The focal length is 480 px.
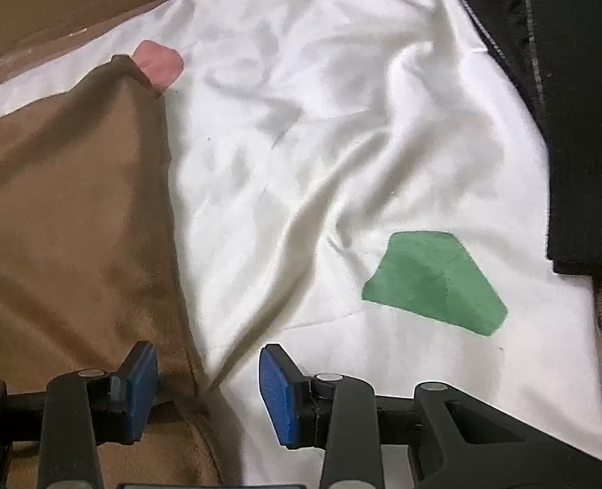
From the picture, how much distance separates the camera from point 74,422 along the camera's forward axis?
74 mm

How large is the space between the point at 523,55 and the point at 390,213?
9.2 centimetres

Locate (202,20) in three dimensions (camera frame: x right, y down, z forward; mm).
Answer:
(-66, -162, 318)

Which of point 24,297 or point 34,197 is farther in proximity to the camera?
point 34,197

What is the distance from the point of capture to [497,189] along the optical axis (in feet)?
0.643

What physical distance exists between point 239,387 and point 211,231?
77 millimetres

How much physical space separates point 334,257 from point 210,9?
0.225 metres

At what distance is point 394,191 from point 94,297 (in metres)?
0.144

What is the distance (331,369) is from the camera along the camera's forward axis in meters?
0.180

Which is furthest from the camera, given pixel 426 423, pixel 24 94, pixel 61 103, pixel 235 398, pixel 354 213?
pixel 24 94

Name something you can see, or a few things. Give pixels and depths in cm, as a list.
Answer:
- brown T-shirt (52,241): 23.8 cm

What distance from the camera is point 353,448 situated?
0.248 feet

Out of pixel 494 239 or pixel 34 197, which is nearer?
pixel 494 239

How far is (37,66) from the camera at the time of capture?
1.273ft

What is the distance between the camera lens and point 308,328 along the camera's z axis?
7.50 inches

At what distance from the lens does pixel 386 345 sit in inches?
7.02

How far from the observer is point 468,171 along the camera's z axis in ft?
0.671

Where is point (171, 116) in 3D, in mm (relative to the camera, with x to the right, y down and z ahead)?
(-76, -77, 278)
